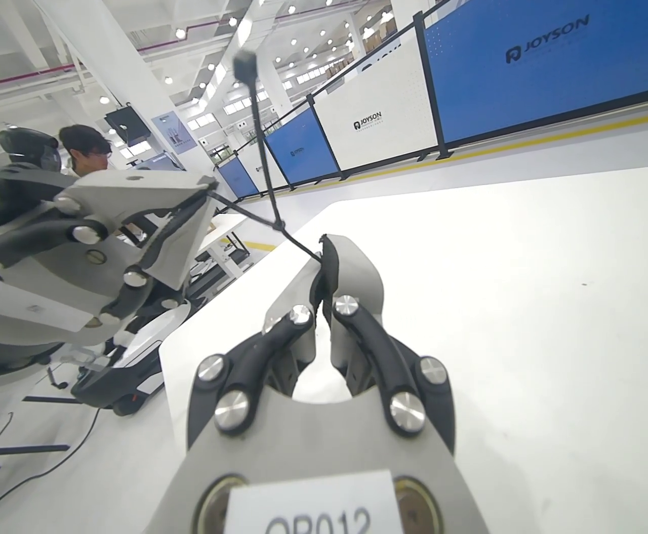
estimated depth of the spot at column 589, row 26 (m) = 1.3
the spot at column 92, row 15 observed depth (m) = 2.2
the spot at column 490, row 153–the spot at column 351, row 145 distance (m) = 1.6
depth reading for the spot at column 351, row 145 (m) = 2.9
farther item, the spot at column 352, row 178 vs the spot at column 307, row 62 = spot at column 307, row 62
